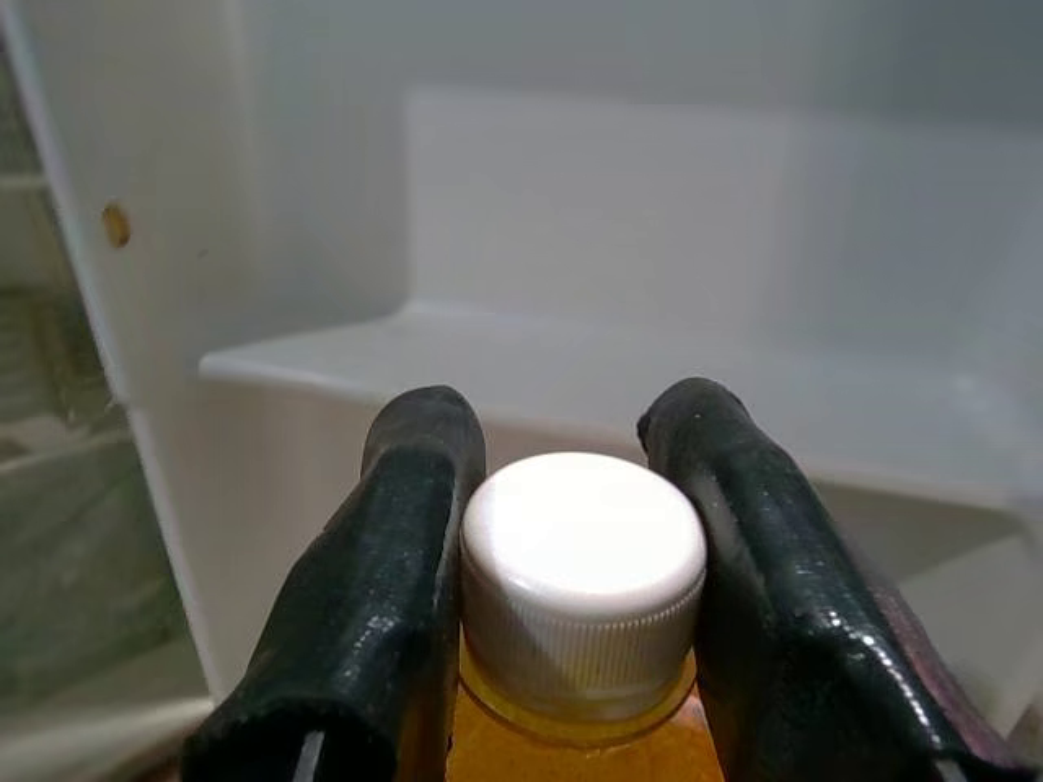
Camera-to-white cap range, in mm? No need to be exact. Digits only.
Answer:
68
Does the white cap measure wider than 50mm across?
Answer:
no
